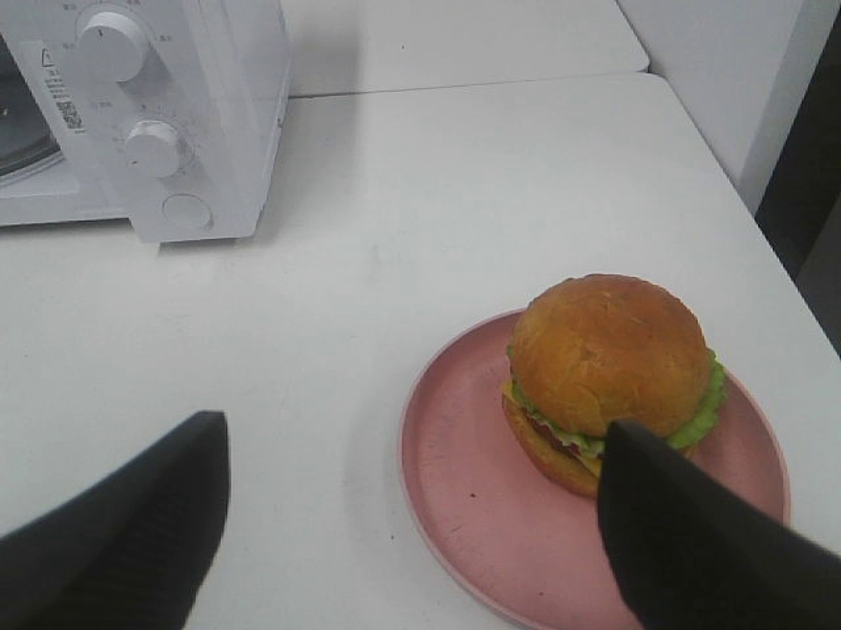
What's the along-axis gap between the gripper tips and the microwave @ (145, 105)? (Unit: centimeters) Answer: 35.1 centimeters
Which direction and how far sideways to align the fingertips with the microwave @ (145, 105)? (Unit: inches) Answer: left by 6.8 inches
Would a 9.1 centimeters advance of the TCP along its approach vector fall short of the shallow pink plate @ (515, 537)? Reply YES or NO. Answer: YES
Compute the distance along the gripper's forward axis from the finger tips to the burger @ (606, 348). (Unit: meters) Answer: 0.188 meters
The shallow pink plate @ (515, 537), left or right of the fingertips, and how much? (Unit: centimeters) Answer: right by 5.5 centimeters
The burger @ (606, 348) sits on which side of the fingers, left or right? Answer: right
